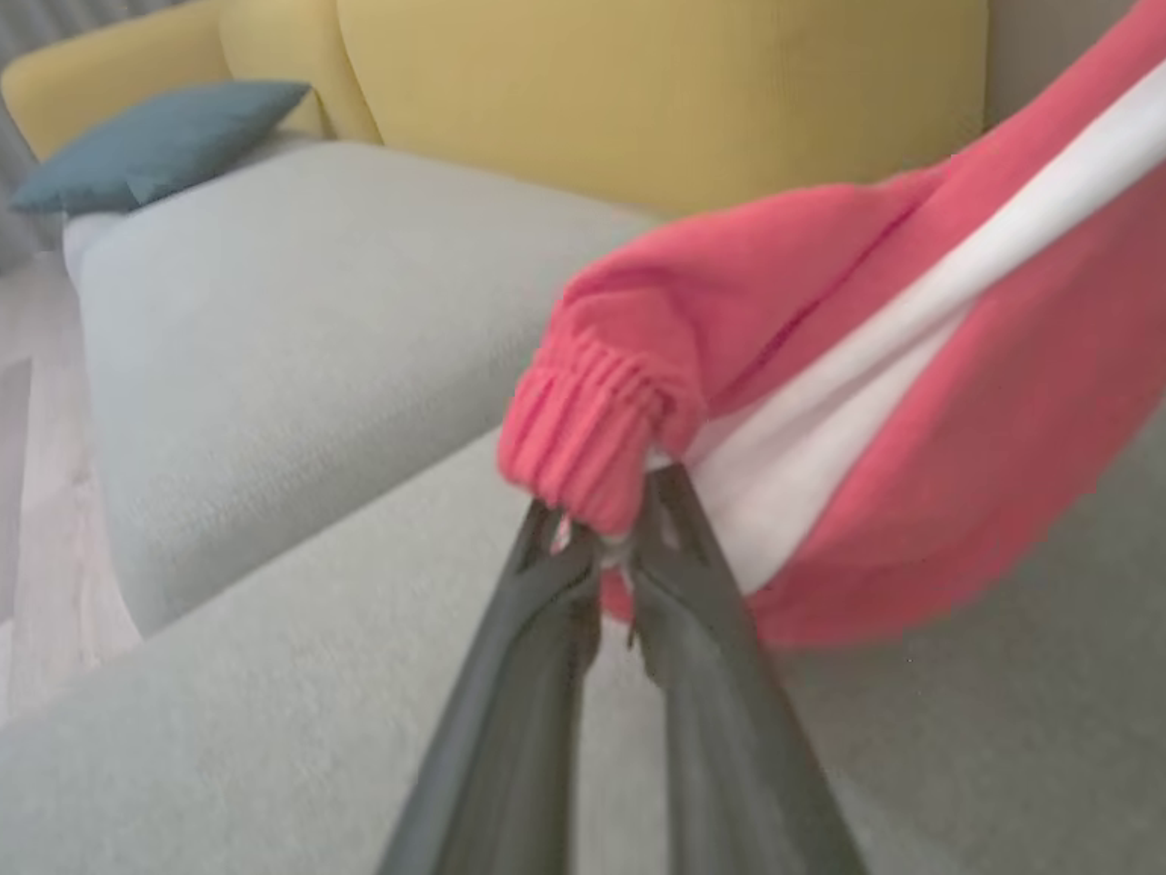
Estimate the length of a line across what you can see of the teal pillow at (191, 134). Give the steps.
Physical size ≈ 64.7 cm
Endpoints: (11, 207), (307, 88)
Apparent size = √((307 − 11)² + (207 − 88)²) = 319 px
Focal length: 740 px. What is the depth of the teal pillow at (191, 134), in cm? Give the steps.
Distance from the camera = focal length × physical size / apparent size = 740 × 64.7 / 319 = 150.1 cm
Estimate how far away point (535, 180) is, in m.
1.002
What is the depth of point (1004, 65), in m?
0.743
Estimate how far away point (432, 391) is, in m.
0.568
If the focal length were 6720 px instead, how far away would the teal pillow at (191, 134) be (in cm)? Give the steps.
Distance from the camera = focal length × physical size / apparent size = 6720 × 64.7 / 319 = 1363.0 cm
